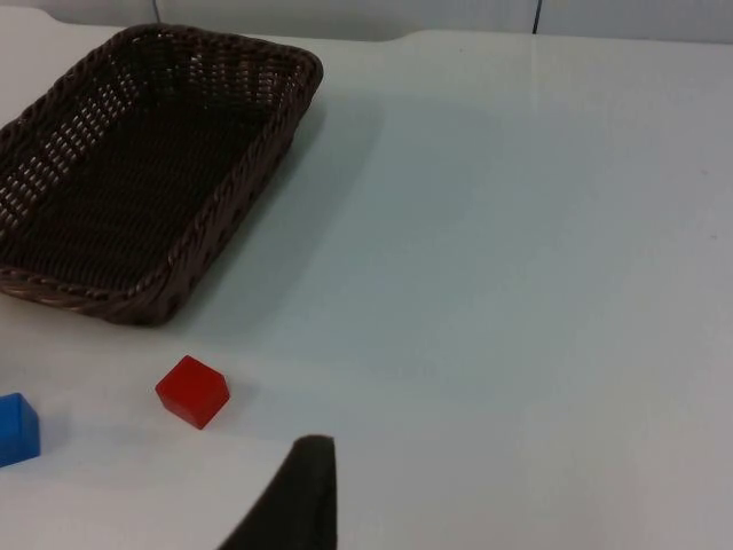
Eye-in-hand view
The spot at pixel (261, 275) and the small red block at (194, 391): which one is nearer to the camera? The small red block at (194, 391).
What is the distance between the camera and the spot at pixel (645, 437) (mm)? 420 millimetres.
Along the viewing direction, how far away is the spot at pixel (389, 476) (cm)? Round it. 41 centimetres.
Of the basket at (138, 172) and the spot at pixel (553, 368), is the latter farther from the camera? No.
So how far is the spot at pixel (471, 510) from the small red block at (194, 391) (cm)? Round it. 17 centimetres.
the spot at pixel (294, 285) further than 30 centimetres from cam Yes.
